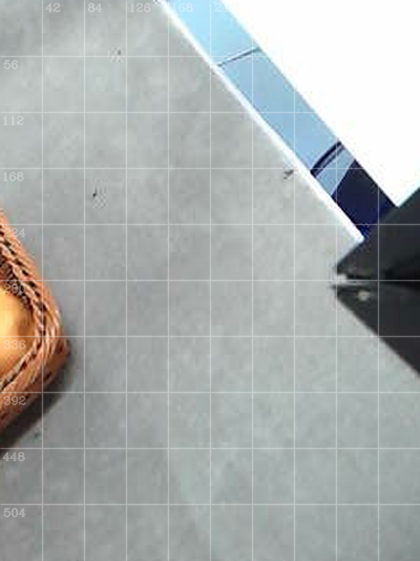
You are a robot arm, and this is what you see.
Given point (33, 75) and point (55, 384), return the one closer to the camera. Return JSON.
{"estimate": "point (55, 384)"}
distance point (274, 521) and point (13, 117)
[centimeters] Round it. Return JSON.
{"estimate_cm": 41}
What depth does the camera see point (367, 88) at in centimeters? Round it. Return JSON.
{"estimate_cm": 54}
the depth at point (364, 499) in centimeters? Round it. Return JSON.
{"estimate_cm": 44}
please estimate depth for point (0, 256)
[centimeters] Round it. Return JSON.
{"estimate_cm": 64}
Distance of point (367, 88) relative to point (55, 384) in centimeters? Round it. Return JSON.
{"estimate_cm": 29}
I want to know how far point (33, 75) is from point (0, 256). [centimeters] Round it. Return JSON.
{"estimate_cm": 17}
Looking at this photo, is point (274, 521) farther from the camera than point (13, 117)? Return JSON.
{"estimate": false}
